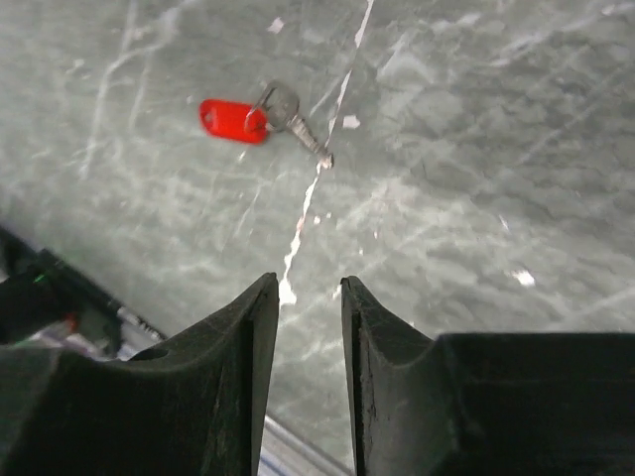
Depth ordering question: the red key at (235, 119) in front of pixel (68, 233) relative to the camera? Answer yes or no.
yes
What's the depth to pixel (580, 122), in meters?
0.149 meters
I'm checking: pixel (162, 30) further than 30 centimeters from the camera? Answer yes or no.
no
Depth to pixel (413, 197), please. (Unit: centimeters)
19.3 centimeters
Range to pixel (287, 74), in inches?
7.8 inches
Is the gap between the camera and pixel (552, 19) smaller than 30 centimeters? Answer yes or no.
yes
